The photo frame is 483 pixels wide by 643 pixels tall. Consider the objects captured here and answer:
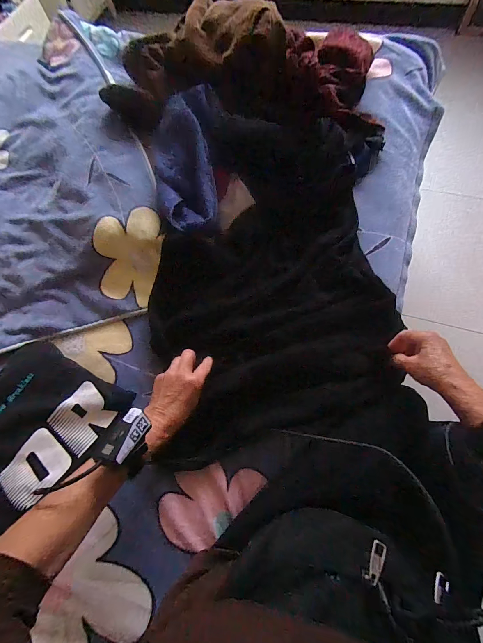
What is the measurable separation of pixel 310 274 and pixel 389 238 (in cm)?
20.7

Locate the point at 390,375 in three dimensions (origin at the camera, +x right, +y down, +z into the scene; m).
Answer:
(0.260, 0.095, 0.514)

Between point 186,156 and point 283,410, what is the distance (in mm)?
508

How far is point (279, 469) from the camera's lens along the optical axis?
0.481m

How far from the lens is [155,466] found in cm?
48.3

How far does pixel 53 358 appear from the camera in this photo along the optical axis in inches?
20.83

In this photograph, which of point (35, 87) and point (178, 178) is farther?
point (35, 87)

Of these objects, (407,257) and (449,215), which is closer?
(407,257)

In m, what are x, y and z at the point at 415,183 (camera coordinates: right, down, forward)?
(0.413, -0.326, 0.710)

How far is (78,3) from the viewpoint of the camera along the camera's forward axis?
1.915 metres

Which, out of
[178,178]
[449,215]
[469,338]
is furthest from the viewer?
[449,215]

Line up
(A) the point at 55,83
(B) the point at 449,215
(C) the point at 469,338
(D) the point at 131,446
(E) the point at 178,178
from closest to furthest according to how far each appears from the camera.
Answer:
1. (D) the point at 131,446
2. (E) the point at 178,178
3. (A) the point at 55,83
4. (C) the point at 469,338
5. (B) the point at 449,215

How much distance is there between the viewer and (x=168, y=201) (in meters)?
0.569

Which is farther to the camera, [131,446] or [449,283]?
[449,283]

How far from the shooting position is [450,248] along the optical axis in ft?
5.455

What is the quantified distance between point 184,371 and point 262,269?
0.258 metres

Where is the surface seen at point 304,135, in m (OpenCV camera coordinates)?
(0.129, -0.380, 0.618)

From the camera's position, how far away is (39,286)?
62.5 cm

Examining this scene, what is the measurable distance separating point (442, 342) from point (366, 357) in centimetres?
12.5

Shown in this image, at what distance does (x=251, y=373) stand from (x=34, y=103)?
90.3 cm

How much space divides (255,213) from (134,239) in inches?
9.68

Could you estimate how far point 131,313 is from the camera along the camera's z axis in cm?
58.2

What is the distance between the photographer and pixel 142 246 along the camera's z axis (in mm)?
579
